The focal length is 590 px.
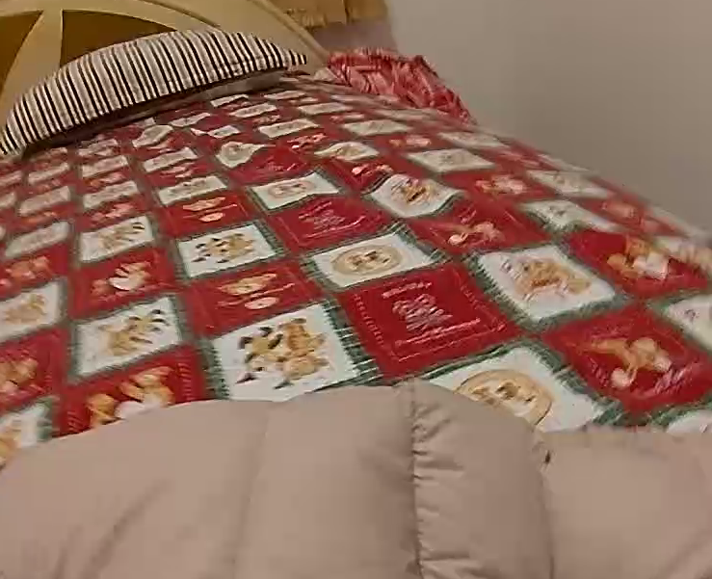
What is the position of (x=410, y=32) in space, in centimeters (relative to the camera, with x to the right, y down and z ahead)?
(18.1, -80.0, 170.5)

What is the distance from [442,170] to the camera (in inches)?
25.76

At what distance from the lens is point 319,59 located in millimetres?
1609

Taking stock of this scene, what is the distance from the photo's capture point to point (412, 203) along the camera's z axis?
0.56 meters

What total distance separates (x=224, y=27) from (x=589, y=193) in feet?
3.98

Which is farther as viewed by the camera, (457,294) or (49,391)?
(457,294)

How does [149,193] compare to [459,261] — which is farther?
[149,193]

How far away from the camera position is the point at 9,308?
0.46 meters

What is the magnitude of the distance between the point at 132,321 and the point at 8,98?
4.193 feet

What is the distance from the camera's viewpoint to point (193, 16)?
1.43 meters

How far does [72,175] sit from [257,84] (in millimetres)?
538

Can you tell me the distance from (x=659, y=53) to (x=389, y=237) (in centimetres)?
115.4

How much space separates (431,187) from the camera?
60.3cm

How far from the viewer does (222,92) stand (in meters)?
1.22

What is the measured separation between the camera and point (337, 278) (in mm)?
435

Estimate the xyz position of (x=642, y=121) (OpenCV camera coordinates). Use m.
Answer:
(0.721, -0.459, 1.349)

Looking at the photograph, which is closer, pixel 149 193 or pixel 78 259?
pixel 78 259
